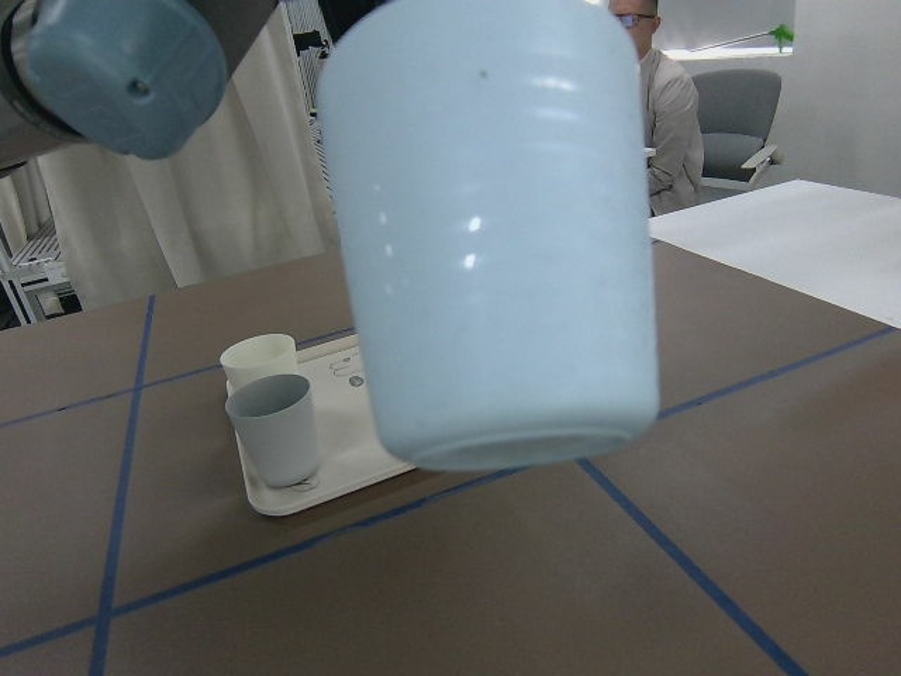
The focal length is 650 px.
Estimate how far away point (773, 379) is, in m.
0.64
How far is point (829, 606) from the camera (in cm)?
40.5
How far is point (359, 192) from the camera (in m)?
0.16
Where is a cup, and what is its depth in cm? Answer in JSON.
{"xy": [255, 409], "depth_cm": 60.2}
